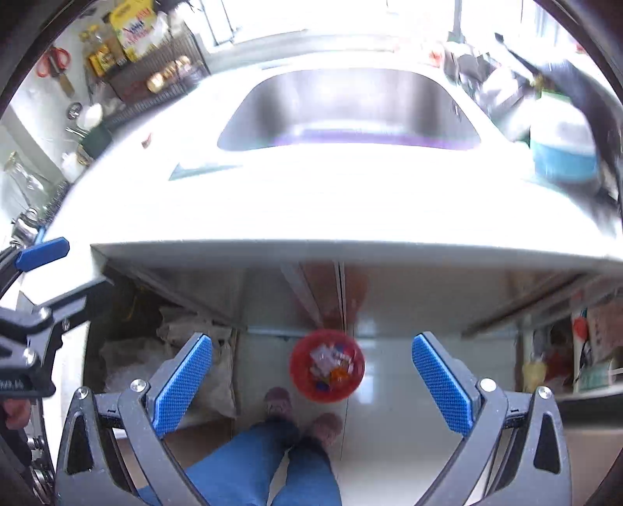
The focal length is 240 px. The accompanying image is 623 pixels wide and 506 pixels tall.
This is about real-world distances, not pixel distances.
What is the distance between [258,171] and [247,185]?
0.021m

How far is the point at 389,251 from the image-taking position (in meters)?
0.204

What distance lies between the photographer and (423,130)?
442 mm

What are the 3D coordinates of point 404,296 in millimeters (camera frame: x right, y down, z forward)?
(167, 57, 411)

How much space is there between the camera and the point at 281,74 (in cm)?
40.8

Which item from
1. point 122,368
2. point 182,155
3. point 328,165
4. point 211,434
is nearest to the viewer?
point 328,165

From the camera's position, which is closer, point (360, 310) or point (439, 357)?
point (439, 357)

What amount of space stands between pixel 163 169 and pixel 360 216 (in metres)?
0.285

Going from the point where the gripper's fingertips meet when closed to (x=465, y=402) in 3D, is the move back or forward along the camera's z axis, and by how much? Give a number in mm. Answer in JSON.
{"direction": "back", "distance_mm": 73}

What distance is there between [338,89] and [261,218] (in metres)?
0.451

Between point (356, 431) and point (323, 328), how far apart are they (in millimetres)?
454

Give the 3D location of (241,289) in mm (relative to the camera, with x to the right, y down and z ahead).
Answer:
(-145, 49, 463)

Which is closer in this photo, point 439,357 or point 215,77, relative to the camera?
point 439,357

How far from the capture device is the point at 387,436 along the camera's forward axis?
698mm

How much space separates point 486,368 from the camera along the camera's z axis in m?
0.733

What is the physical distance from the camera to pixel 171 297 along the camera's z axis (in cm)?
54.7

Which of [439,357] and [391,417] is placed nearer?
[439,357]

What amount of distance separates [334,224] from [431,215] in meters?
0.087

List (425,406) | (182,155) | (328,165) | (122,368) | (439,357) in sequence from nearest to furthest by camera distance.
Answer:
1. (439,357)
2. (328,165)
3. (182,155)
4. (122,368)
5. (425,406)

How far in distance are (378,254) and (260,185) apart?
134 mm

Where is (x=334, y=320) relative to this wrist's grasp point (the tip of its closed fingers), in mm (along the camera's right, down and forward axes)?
(54, 113, 493)

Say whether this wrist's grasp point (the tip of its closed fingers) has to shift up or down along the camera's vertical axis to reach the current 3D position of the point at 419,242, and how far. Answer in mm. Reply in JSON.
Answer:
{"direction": "up", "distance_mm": 56}

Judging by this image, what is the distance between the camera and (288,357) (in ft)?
2.886

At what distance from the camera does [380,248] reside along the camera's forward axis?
202mm

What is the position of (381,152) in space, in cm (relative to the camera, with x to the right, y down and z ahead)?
(7.2, -12.0, 22.5)

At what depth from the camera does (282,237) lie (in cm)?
20.0

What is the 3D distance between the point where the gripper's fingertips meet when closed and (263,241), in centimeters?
10.6
